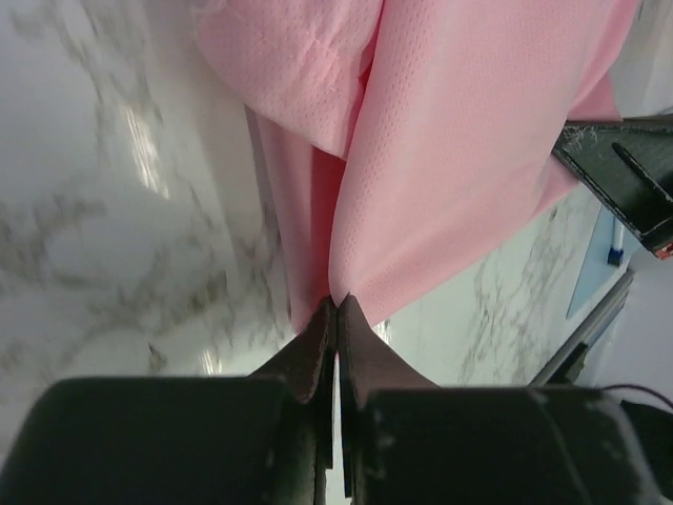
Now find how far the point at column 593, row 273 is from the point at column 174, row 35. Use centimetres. roughly 51.2 cm
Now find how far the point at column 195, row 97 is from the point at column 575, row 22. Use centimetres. roughly 16.0 cm
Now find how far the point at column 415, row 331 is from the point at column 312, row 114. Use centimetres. roughly 15.3 cm
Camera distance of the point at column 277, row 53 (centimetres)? roughly 9.9 cm
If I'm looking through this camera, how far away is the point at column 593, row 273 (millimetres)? roughly 477 mm
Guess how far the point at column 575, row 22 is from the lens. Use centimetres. roughly 17.0 cm
